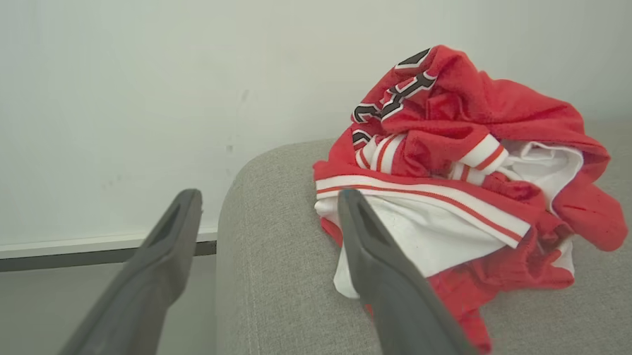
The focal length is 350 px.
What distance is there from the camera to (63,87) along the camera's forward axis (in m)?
0.45

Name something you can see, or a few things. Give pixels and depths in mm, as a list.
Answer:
- jersey letters (394, 96): 260 mm

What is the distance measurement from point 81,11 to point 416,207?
0.47 m

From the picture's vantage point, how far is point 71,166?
51.8 centimetres

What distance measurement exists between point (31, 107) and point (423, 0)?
0.58 meters

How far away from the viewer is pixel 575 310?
0.750ft

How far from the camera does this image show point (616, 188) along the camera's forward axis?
0.33 meters

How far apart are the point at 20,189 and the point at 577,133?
727 mm

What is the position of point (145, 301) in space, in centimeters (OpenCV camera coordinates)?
(-3.6, 2.6, 6.8)

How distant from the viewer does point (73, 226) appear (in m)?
0.58

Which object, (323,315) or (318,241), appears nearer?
(323,315)

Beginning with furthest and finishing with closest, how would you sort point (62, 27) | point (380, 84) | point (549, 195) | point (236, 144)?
point (236, 144) → point (62, 27) → point (380, 84) → point (549, 195)

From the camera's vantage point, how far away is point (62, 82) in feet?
1.47

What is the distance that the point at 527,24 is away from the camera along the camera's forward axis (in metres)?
0.54

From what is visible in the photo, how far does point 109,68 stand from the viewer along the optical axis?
45.2 cm

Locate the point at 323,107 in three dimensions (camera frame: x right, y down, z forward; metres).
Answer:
(0.012, -0.111, 0.550)

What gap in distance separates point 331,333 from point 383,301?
0.545 ft

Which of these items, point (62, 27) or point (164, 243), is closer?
point (164, 243)
